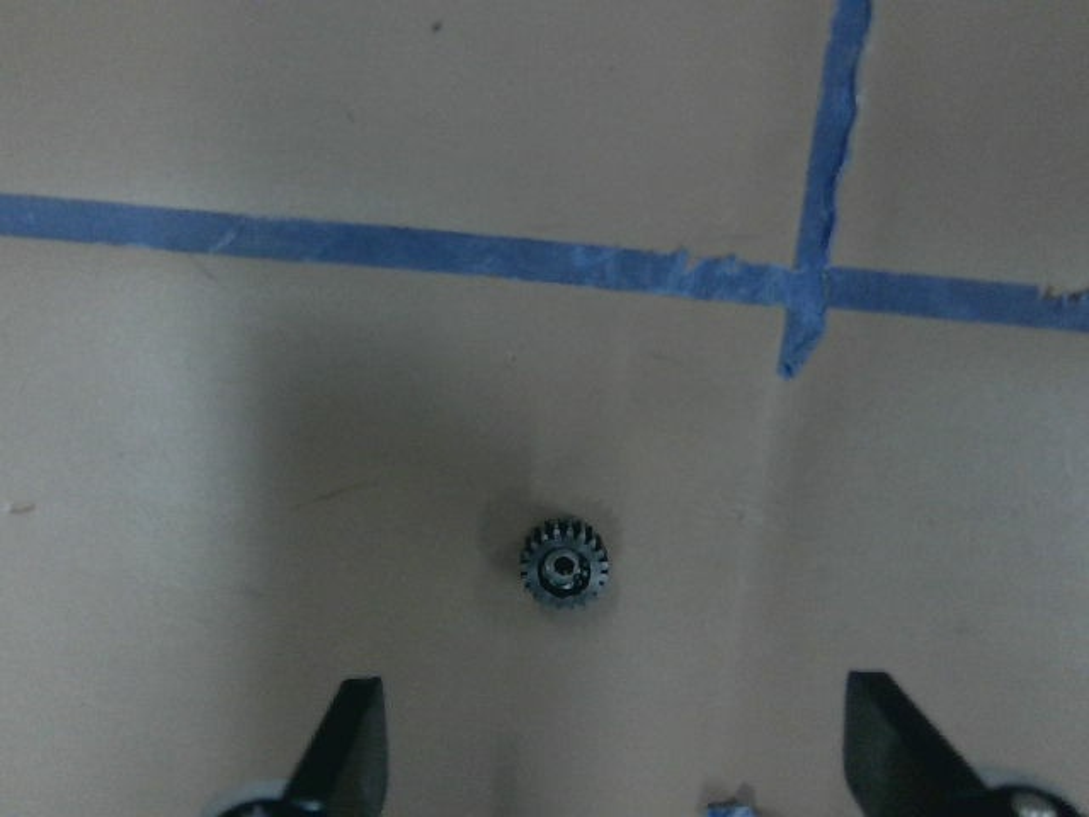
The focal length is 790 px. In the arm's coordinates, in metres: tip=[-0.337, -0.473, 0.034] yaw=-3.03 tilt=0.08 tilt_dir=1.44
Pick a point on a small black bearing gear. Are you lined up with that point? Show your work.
Small black bearing gear: pixel (565, 560)
Going straight down, the gripper lands at: (600, 601)
Offset right in the image ~ -0.008 m
Offset up in the image ~ 0.014 m
Image right, in the arm's axes = (cos(yaw), sin(yaw)) = (cos(-3.03), sin(-3.03)) = (-0.994, -0.111)
Image up, in the arm's axes = (-sin(yaw), cos(yaw)) = (0.111, -0.994)
Move = offset right * image right + offset up * image up = -0.008 * (-0.994, -0.111) + 0.014 * (0.111, -0.994) = (0.010, -0.013) m
Goal = tip + move = (-0.337, -0.473) + (0.010, -0.013) = (-0.327, -0.486) m
Length of the move = sqrt(0.010**2 + (-0.013)**2) = 0.016 m
Lined up (within 0.02 m)? 0.016 < 0.02, so yes
